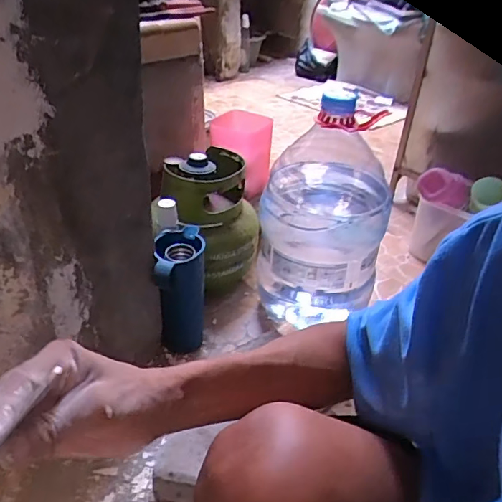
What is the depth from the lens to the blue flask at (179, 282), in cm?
89.4
